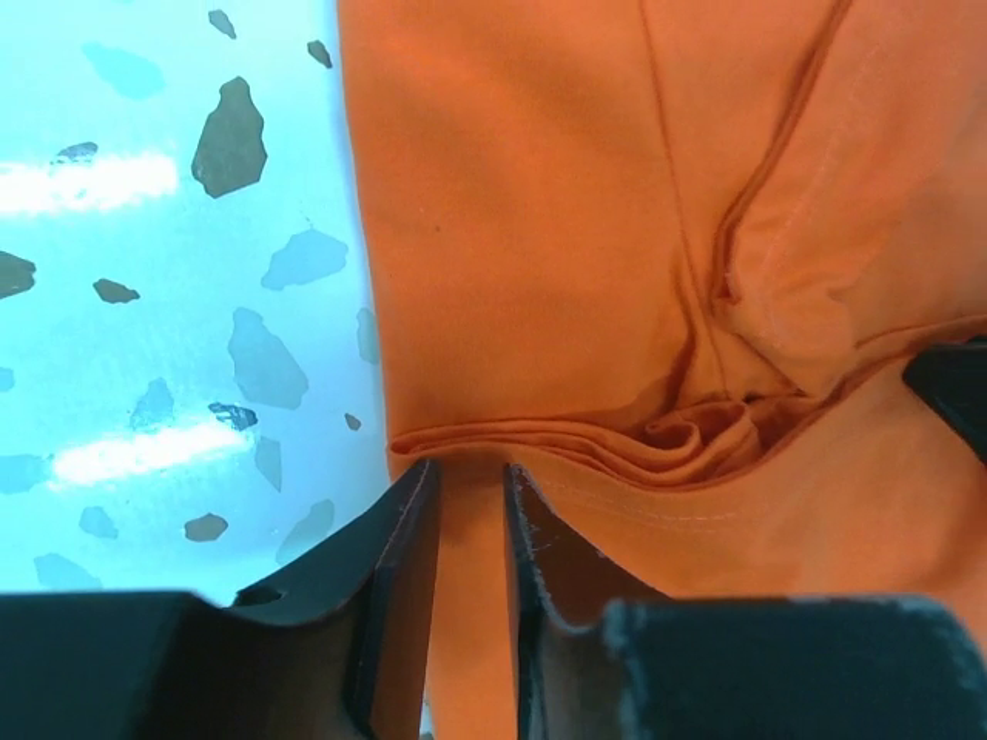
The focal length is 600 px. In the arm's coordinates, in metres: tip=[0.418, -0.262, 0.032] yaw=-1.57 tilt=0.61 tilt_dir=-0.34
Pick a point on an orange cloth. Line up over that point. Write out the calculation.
Orange cloth: at (673, 230)
Where the gripper would land: (465, 464)
Offset right in the picture ≈ 0.048 m
Offset up in the picture ≈ 0.059 m
Picture right, in the arm's axes = (cos(yaw), sin(yaw)) = (cos(-1.57), sin(-1.57)) = (0.001, -1.000)
Picture up, in the arm's axes = (-sin(yaw), cos(yaw)) = (1.000, 0.001)
Move = offset right * picture right + offset up * picture up = 0.048 * (0.001, -1.000) + 0.059 * (1.000, 0.001) = (0.059, -0.048) m
New position = tip + move = (0.418, -0.262) + (0.059, -0.048) = (0.477, -0.310) m
Length of the move = sqrt(0.059^2 + (-0.048)^2) = 0.076 m
Lined up before moving (within 0.02 m)? 0.076 >= 0.02, so no
